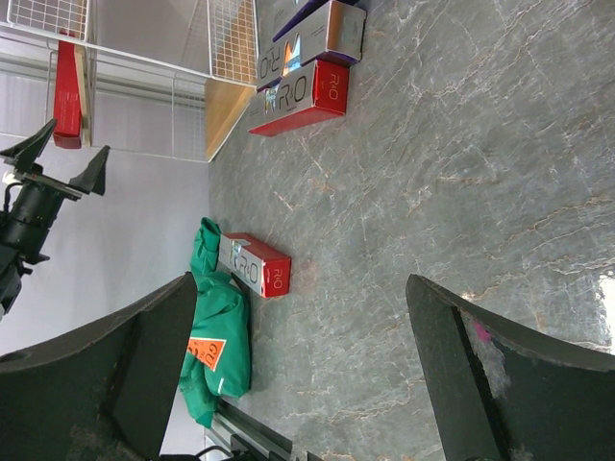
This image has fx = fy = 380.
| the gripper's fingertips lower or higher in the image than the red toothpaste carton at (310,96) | Lower. |
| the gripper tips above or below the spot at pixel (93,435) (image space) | Above. |
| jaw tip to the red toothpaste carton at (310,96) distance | 27.1 cm. |
